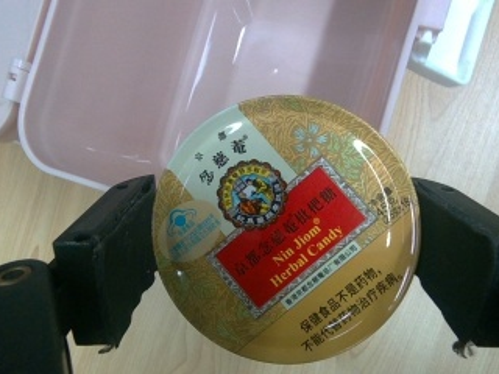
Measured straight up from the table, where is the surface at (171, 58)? 2.3 centimeters
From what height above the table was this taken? 25.7 centimeters
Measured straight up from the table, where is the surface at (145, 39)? 5.7 centimeters
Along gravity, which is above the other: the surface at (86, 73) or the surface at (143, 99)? the surface at (86, 73)
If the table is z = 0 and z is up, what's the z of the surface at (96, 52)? 9.6 centimeters
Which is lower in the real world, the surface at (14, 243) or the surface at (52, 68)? the surface at (14, 243)
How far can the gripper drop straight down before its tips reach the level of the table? 14.4 centimeters
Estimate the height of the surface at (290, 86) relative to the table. 0.0 centimeters
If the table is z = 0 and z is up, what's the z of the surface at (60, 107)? 11.1 centimeters
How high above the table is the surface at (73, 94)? 10.5 centimeters
